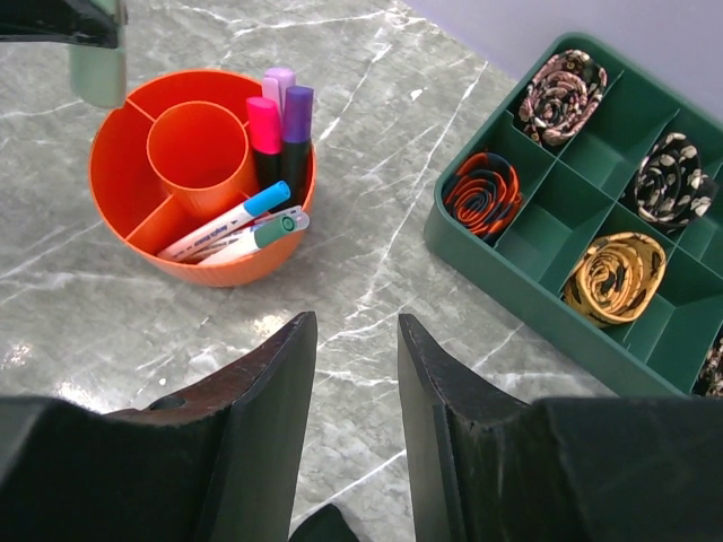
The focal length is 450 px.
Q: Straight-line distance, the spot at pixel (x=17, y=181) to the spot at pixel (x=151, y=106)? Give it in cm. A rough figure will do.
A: approximately 16 cm
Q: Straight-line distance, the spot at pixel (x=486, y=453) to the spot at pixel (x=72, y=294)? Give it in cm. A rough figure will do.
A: approximately 40 cm
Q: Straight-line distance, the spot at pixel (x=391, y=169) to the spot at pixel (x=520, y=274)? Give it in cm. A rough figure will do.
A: approximately 17 cm
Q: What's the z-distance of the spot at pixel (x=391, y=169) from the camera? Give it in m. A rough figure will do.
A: approximately 0.43 m
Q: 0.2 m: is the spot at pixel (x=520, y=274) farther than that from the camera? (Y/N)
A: Y
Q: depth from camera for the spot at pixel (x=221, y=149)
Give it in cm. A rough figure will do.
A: approximately 31 cm
